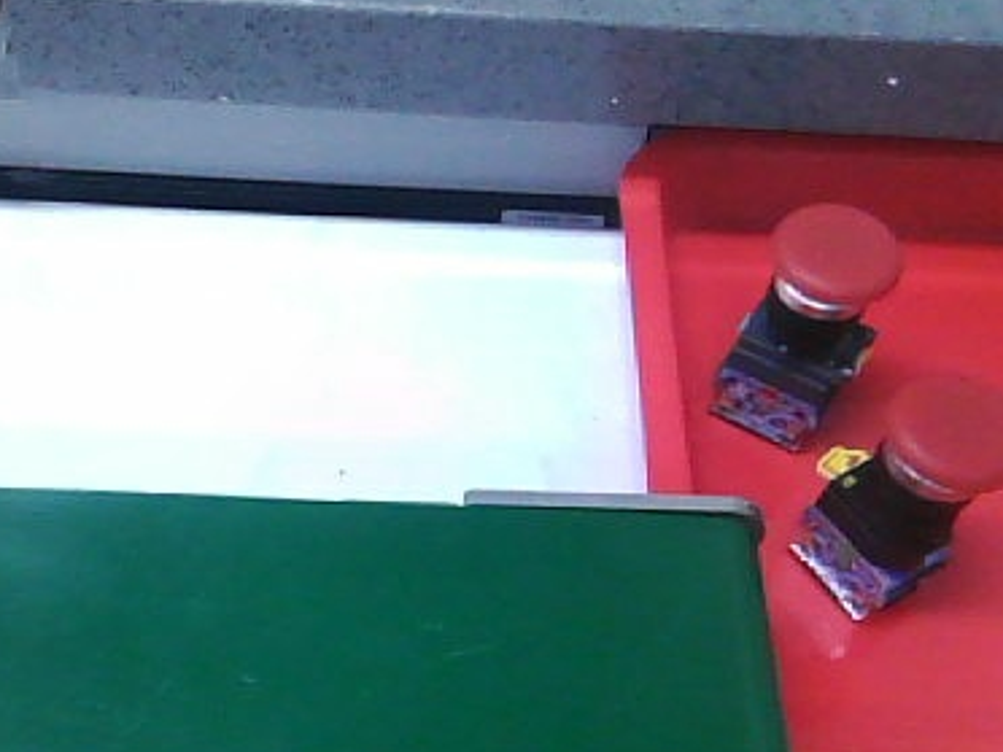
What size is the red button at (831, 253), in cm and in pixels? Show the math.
True size ≈ 3.7 cm
Endpoints: (774, 233), (898, 277)
Size in pixels = √((898 - 774)² + (277 - 233)²) = 132 px
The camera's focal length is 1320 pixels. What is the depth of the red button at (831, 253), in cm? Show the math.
Depth = focal length · true size / size in pixels = 1320 · 3.7 / 132 = 37.0 cm
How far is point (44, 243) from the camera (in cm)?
48.3
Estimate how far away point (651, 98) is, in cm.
43.7
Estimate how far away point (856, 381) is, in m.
0.46
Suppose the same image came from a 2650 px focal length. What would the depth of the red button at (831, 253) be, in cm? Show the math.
Depth = focal length · true size / size in pixels = 2650 · 3.7 / 132 = 74.3 cm
